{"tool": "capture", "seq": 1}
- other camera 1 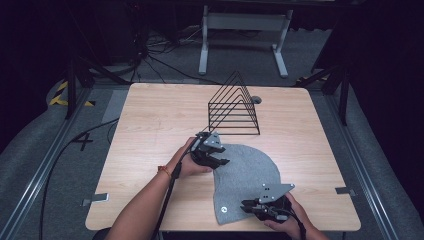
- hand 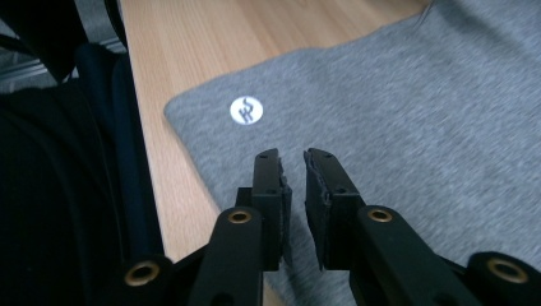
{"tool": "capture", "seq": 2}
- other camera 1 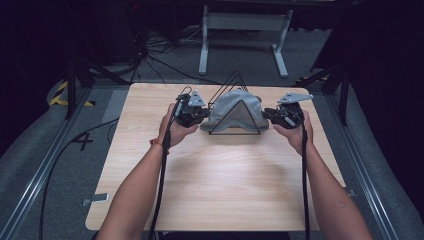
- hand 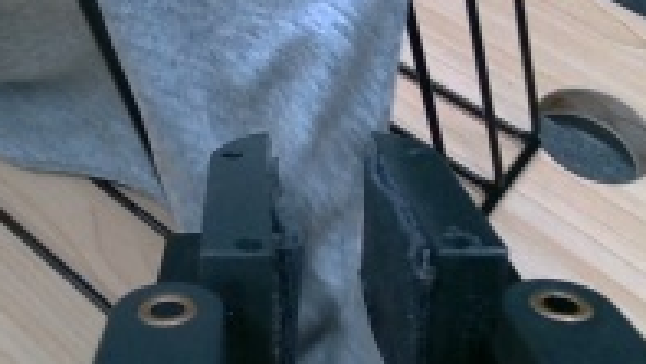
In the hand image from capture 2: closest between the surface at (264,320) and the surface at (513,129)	the surface at (264,320)
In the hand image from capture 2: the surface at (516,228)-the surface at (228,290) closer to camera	the surface at (228,290)
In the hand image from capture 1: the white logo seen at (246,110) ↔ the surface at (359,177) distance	9 cm
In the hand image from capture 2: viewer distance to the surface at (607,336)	7 cm
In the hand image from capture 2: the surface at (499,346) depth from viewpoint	7 cm
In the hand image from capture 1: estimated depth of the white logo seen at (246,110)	20 cm
